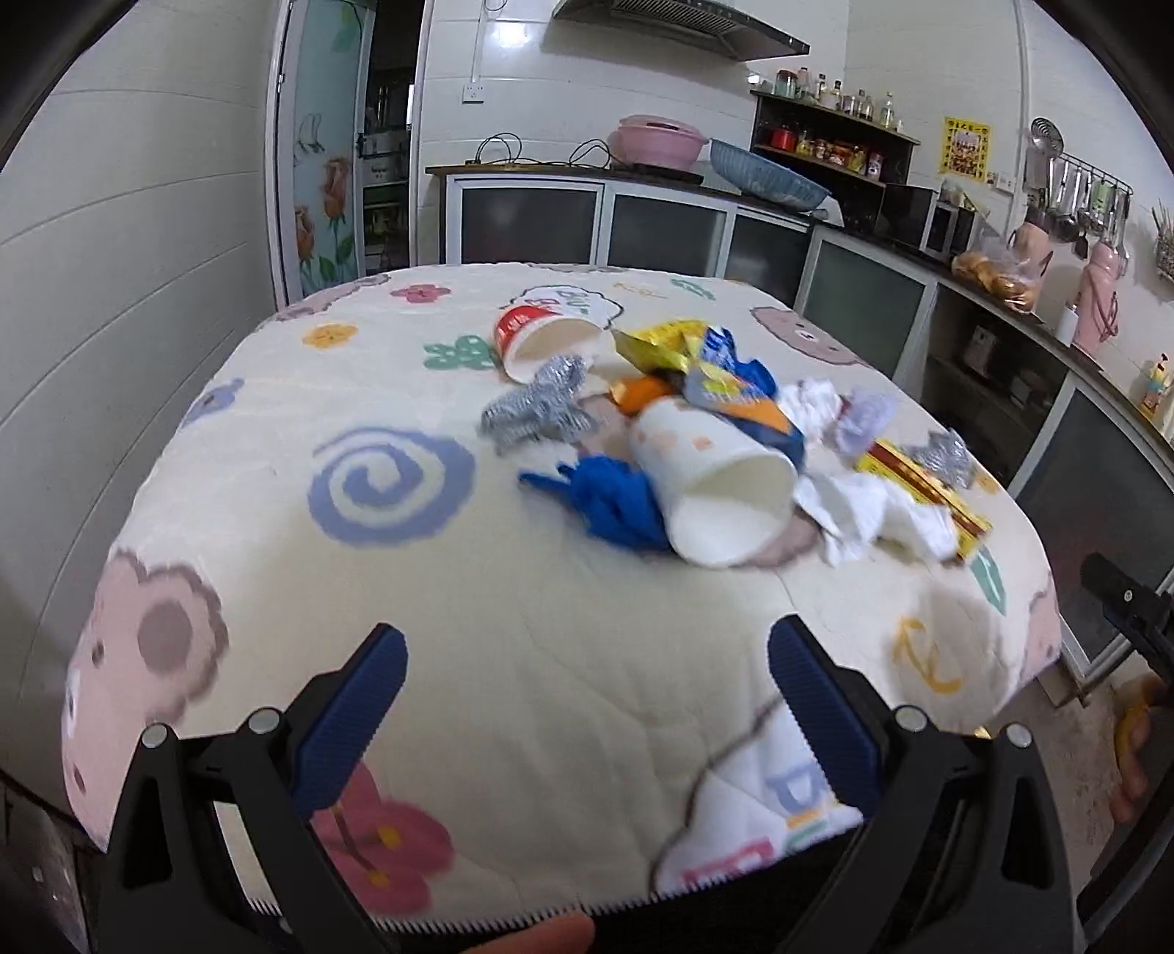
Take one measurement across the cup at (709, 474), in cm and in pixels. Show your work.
Real size ≈ 6.5 cm
Edges: (670, 542), (737, 428)
Size in pixels = √((737 − 670)² + (542 − 428)²) = 132 px
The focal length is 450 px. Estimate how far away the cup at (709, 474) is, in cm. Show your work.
Depth = focal length × real size / size in pixels = 450 × 6.5 / 132 = 22.2 cm
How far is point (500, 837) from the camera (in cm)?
13.5
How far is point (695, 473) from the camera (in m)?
0.196
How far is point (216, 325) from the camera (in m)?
1.168
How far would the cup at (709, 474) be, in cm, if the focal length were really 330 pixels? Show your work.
Depth = focal length × real size / size in pixels = 330 × 6.5 / 132 = 16.2 cm
